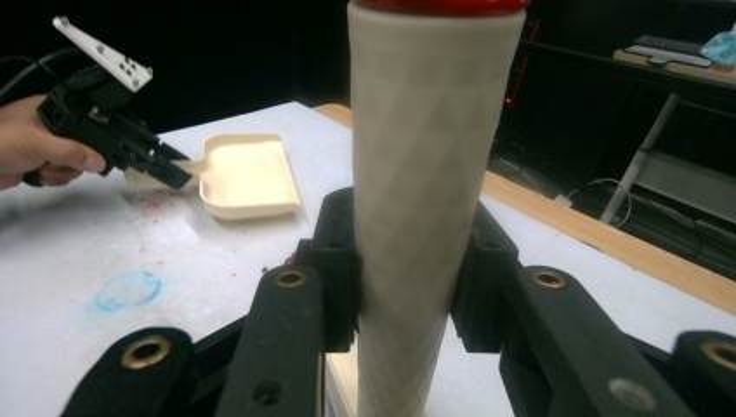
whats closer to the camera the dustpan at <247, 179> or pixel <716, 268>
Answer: the dustpan at <247, 179>
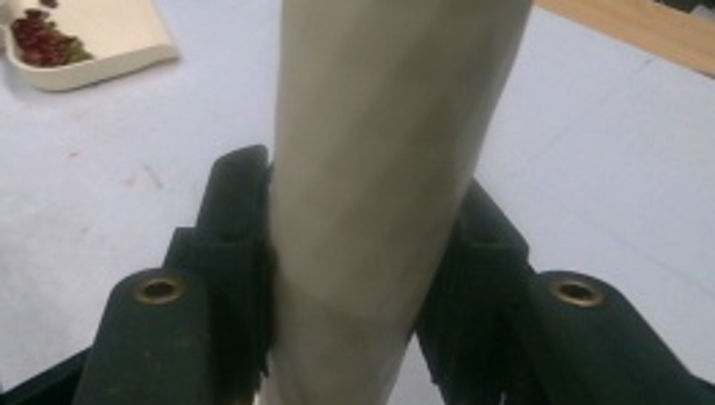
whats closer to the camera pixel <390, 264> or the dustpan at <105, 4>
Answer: pixel <390, 264>
